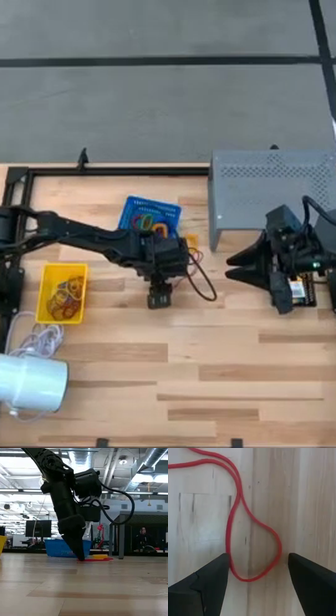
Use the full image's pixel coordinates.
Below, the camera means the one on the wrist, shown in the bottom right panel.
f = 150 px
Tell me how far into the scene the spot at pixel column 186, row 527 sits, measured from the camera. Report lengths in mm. Looks like 102 mm.
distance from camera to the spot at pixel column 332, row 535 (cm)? Approximately 10.9 cm.
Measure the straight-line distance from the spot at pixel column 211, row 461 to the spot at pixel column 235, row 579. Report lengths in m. 0.083 m or so.
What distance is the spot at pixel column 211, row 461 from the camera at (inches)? Its depth is about 4.0 in.
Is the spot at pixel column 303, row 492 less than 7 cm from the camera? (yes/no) No
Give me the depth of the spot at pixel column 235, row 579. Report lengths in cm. Estimated at 10.4 cm.
